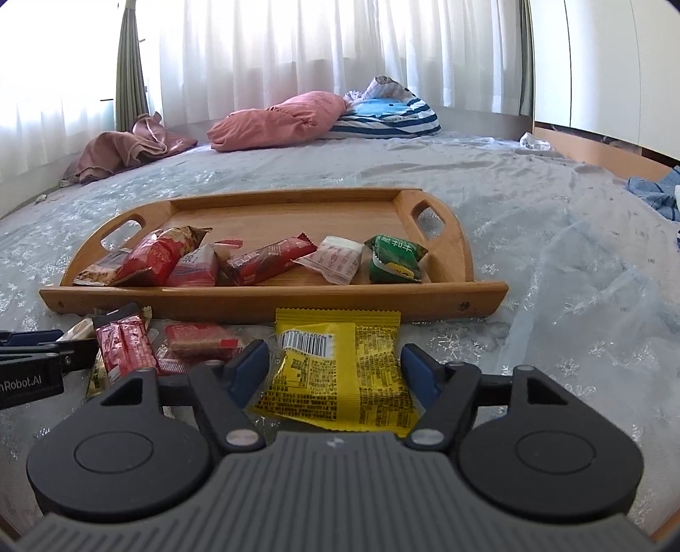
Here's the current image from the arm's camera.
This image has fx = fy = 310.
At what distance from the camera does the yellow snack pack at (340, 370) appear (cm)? 14.1 centimetres.
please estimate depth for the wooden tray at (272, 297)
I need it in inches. 7.3 inches.
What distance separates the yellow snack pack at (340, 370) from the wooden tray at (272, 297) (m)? 0.067 metres.
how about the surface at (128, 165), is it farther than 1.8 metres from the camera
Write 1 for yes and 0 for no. 0
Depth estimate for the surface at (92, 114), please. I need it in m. 1.151 metres.
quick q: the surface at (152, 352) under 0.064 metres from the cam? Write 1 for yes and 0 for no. 0
